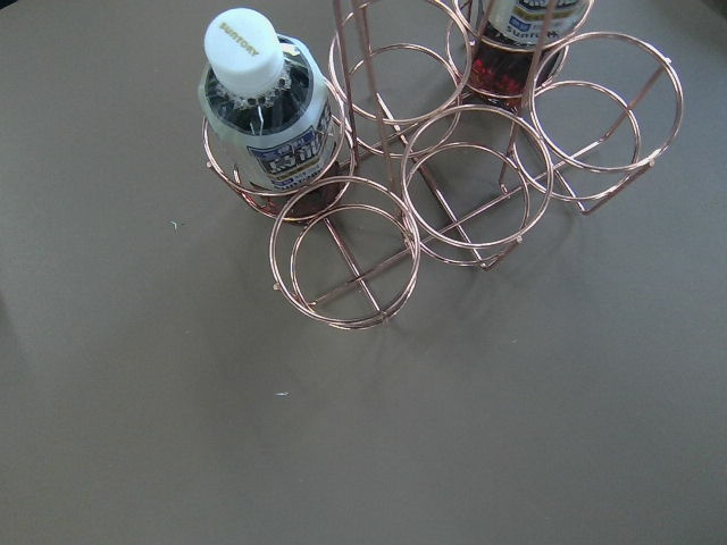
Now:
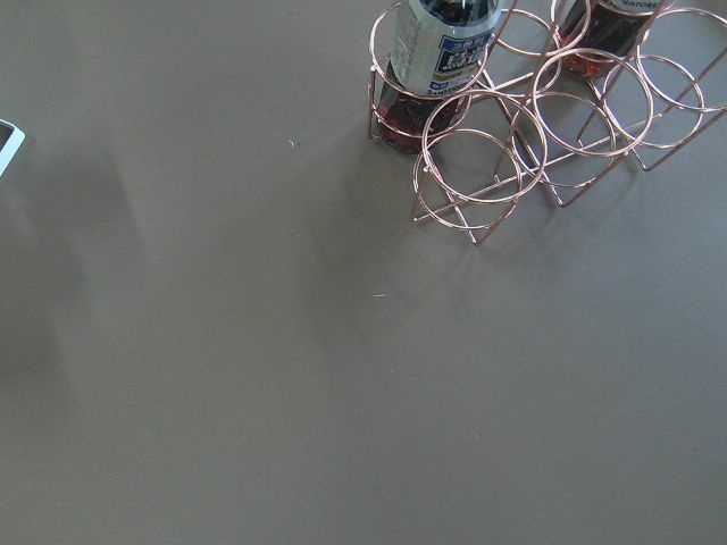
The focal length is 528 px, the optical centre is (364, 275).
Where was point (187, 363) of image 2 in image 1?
[82, 487]
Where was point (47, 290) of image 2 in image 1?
out of view
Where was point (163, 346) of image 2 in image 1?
[56, 470]
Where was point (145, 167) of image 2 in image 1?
[23, 270]
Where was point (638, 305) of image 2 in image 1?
[581, 380]
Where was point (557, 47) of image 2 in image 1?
[461, 80]
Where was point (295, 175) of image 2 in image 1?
[182, 262]
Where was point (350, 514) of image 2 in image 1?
out of view
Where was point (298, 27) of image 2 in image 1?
[174, 86]
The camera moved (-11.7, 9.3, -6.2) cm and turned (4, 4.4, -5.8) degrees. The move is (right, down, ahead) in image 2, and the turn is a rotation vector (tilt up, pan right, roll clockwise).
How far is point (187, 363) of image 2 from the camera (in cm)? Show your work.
In image 1: (82, 487)
Lens distortion: small
With the camera's turn undone = (82, 487) rotated by (-4, -4.4, 5.8) degrees = (-6, 508)
Shift in x = -6 - 187 = -193 px
Pixels from centre = -6 - 364 = -370 px
Depth = (focal length · move right - pixels from centre · move ahead) / shift = (528 · (-11.7) - (-370) · (-6.2)) / (-193) = (-6177.6 - 2294) / (-193) = -8471.6 / (-193) = 43.9 cm
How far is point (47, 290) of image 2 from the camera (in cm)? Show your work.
In image 1: out of view, so can't triangulate
Depth ≈ 45.0 cm
